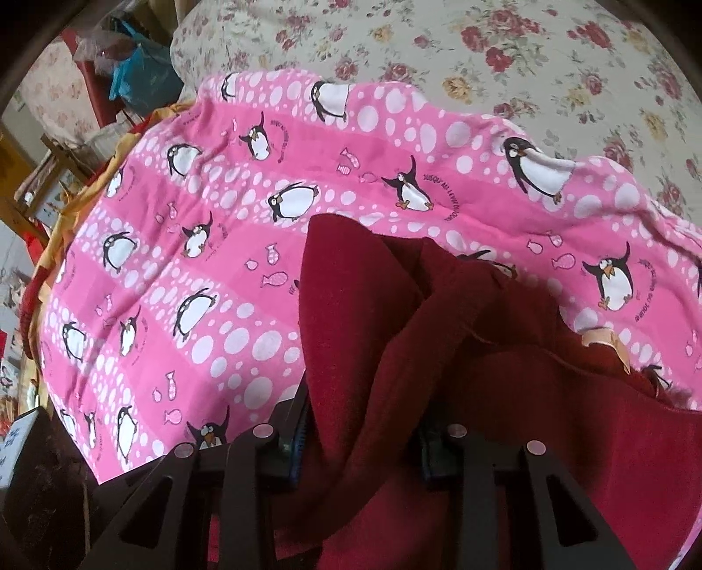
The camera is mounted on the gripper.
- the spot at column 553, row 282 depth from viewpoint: 16 cm.
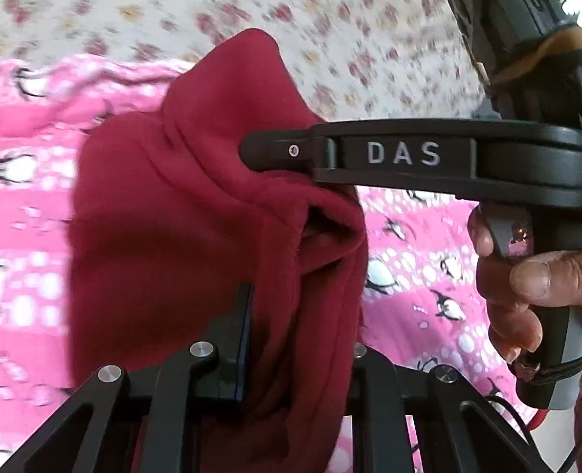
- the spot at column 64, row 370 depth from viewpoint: 14 cm.
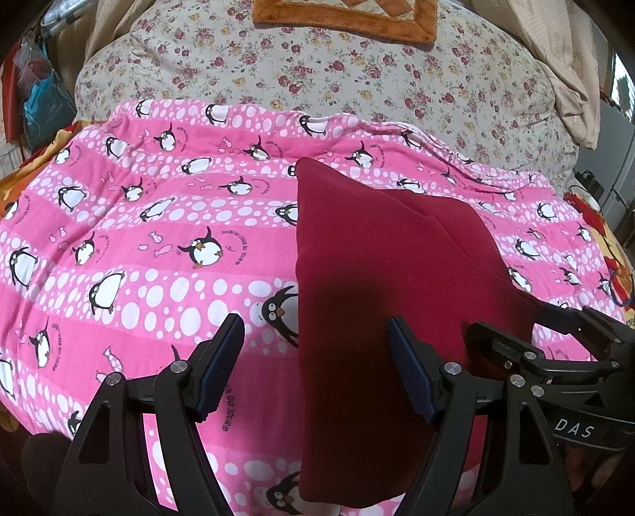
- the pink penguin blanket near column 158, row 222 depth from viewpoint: 25 cm.
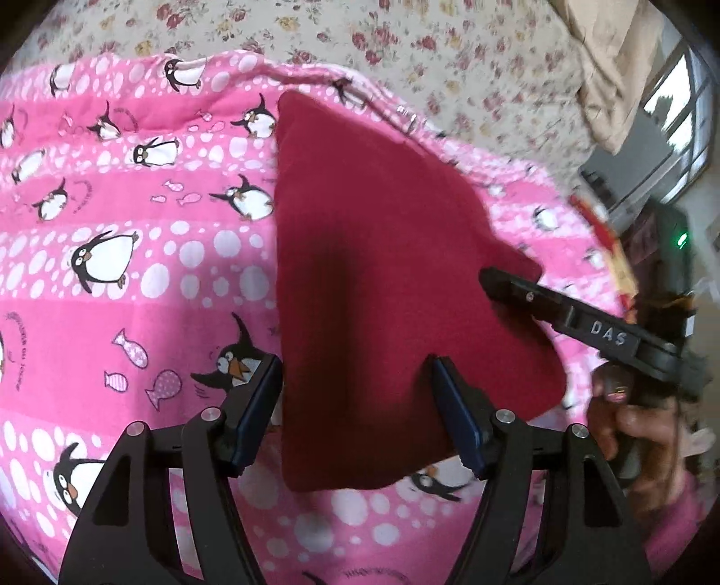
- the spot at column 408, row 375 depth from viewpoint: 11 cm.
